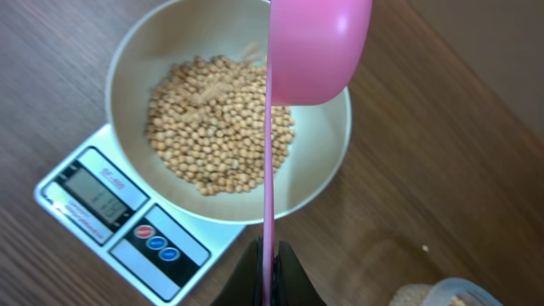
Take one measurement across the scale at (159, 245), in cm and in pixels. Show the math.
Real span ≈ 15.3 cm
Opposite edges: (70, 154), (207, 271)
Apparent span = √((207 - 70)² + (271 - 154)²) = 180 px
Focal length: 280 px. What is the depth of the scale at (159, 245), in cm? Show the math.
Depth = focal length · real span / apparent span = 280 · 15.3 / 180 = 23.8 cm
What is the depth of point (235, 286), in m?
0.06
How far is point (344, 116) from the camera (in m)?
0.21
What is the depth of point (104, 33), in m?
0.27
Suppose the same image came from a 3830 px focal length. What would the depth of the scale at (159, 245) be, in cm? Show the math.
Depth = focal length · real span / apparent span = 3830 · 15.3 / 180 = 325.6 cm
